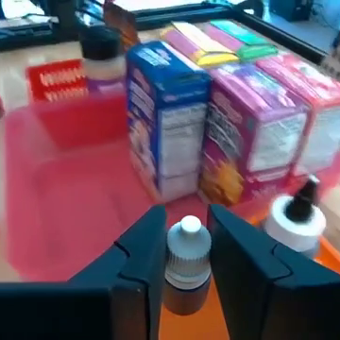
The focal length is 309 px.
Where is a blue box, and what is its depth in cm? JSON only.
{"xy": [164, 117], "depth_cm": 22.0}
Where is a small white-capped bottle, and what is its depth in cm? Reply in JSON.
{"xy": [186, 255], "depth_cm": 9.0}
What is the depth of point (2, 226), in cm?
27.3
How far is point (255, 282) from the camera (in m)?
0.066
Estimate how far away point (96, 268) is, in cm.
6.3
